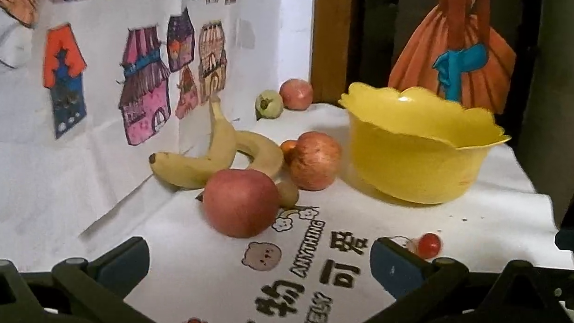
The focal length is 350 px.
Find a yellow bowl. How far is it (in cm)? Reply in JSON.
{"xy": [420, 155], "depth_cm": 31.4}
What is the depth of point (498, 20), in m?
0.905
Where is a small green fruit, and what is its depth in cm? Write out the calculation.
Location: (269, 104)
Endpoints: (269, 90), (270, 119)
Size in pixels = sqrt((270 - 269)**2 + (119 - 90)**2) = 29 px
Physical size ~ 5.3 cm
Distance = focal length * physical size / size in pixels = 350 * 5.3 / 29 = 64.0 cm
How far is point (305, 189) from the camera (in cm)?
40.4
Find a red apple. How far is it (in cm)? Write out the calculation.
Location: (242, 202)
Endpoints: (201, 203), (280, 203)
Size in pixels = 280 - 201 = 79 px
Physical size ~ 7.3 cm
Distance = focal length * physical size / size in pixels = 350 * 7.3 / 79 = 32.3 cm
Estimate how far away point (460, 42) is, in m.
0.912
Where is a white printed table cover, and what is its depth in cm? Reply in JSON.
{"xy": [490, 230], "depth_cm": 32.7}
